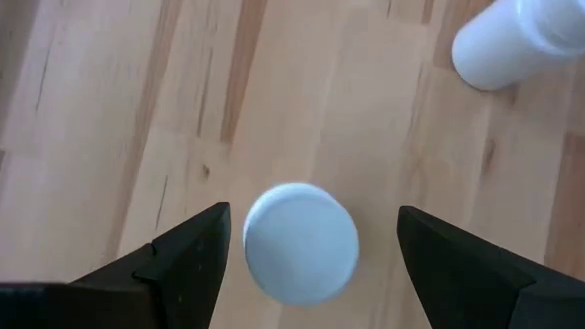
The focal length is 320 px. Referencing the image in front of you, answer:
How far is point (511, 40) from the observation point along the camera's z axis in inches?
5.43

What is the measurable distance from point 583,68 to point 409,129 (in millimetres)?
108

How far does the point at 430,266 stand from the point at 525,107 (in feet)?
0.469

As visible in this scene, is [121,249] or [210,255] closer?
[210,255]

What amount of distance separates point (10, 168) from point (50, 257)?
4.9 centimetres

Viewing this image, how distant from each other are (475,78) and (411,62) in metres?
0.034

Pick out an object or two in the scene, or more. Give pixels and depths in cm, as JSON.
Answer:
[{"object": "white-capped pill bottle", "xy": [300, 244], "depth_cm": 9.8}]

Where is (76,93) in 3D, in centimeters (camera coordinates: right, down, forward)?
(-11.2, -3.7, 16.5)

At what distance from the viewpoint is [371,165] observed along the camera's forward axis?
17.2 centimetres

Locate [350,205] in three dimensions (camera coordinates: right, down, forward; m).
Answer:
(0.030, 0.021, 0.170)

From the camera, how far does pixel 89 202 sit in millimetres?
162

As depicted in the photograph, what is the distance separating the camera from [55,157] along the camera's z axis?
0.162 metres

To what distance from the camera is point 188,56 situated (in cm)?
17.0

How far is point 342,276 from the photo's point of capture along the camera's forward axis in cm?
9.8

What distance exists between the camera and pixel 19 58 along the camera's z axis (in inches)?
6.46

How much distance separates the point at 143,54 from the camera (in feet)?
0.552

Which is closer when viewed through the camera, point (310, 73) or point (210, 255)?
point (210, 255)

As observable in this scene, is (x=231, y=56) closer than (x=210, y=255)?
No
